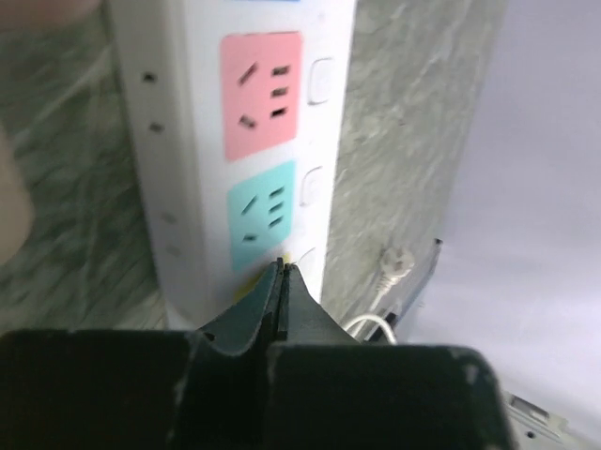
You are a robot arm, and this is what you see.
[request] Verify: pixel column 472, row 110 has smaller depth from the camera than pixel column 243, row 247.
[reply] No.
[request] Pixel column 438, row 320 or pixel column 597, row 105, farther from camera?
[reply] Pixel column 438, row 320.
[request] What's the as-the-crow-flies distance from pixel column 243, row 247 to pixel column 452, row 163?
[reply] 44.5cm.
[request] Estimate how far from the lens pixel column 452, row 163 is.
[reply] 50.0cm.
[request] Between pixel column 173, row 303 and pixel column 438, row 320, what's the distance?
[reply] 68.8cm.
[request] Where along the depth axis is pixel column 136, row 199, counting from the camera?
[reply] 12.2cm.
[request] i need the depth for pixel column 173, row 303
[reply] 14.2cm.
